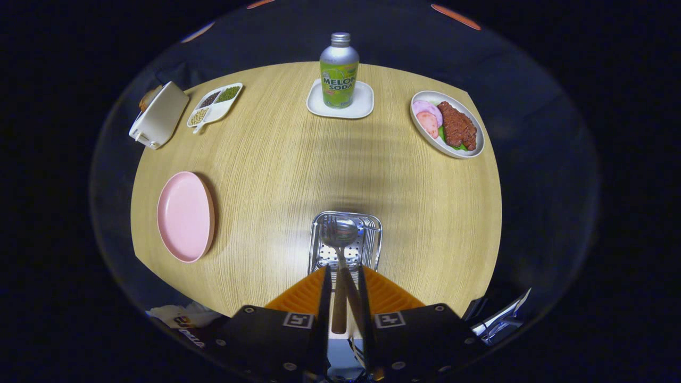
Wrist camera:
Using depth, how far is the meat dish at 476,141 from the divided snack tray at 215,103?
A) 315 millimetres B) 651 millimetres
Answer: B)
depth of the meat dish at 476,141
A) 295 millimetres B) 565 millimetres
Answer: A)
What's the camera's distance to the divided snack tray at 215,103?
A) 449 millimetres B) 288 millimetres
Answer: B)
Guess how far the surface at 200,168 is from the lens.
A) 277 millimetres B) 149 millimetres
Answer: A)
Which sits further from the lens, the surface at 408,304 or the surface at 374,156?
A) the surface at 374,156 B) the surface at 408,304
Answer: A)
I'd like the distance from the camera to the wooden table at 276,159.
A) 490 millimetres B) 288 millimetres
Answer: B)
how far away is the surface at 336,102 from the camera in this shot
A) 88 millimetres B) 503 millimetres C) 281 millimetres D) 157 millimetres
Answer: C)
